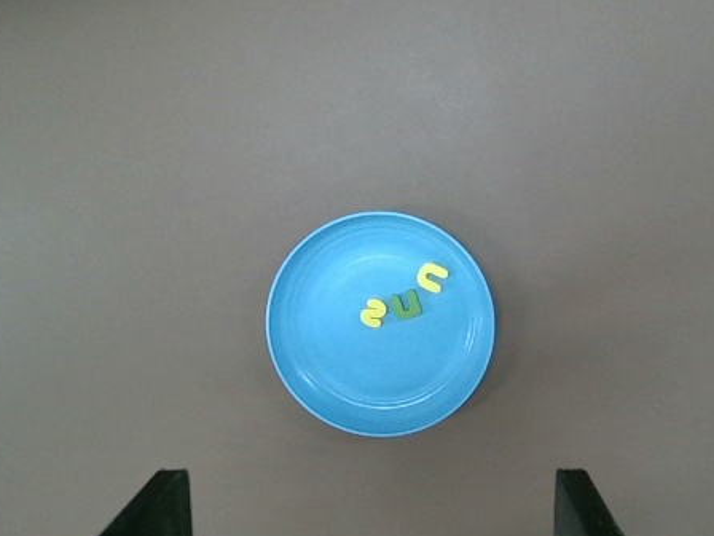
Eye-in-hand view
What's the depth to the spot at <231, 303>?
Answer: 57.4 cm.
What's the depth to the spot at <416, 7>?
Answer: 51.7 cm.
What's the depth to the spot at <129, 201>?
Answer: 57.4 cm.
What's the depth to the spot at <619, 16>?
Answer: 49.5 cm.
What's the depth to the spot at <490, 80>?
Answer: 51.7 cm.
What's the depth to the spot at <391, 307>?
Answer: 54.9 cm.
